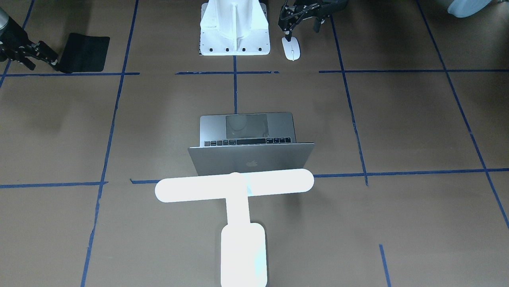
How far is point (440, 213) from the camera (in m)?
0.820
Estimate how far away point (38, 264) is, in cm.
72.1
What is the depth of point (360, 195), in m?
0.835
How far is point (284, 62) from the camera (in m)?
1.026
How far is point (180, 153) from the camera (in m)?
0.856
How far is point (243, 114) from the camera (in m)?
0.914
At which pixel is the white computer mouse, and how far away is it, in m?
(292, 50), 1.015 m
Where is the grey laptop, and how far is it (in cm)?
(234, 142), 87.1 cm
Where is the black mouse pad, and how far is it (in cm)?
(82, 53), 100.2 cm
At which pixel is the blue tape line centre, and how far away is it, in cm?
(235, 89), 96.5 cm
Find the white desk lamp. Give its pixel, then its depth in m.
(243, 256), 0.427 m
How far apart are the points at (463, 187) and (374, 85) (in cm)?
43.6
